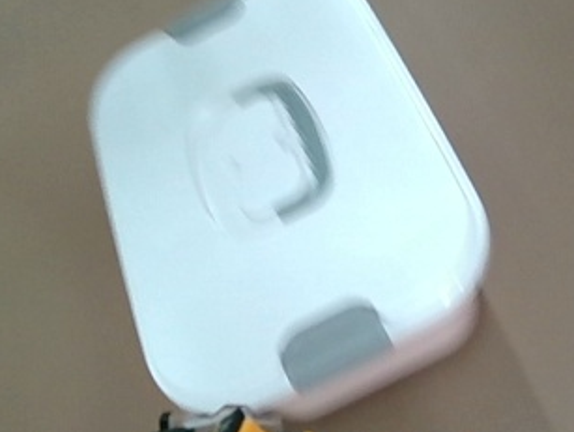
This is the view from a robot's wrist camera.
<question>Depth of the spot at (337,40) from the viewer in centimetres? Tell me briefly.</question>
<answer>The depth of the spot at (337,40) is 54.0 cm.</answer>
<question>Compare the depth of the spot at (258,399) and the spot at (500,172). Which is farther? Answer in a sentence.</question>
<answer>Of the spot at (258,399) and the spot at (500,172), the one sitting further away is the spot at (500,172).</answer>
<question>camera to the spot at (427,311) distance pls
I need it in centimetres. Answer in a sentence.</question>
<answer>In camera coordinates, the spot at (427,311) has a depth of 42.3 cm.</answer>
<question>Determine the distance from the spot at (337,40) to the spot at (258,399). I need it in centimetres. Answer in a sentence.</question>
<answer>The spot at (337,40) and the spot at (258,399) sit about 26.7 cm from each other.</answer>
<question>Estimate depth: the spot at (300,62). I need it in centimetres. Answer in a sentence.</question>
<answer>From the viewpoint of this photo, the spot at (300,62) is 54.4 cm away.</answer>
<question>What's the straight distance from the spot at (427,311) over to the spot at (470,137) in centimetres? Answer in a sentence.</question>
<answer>The Euclidean distance from the spot at (427,311) to the spot at (470,137) measures 26.6 cm.</answer>
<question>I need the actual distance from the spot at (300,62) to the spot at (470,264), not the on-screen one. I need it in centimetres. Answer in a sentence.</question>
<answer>The actual distance between the spot at (300,62) and the spot at (470,264) is close to 21.1 cm.</answer>
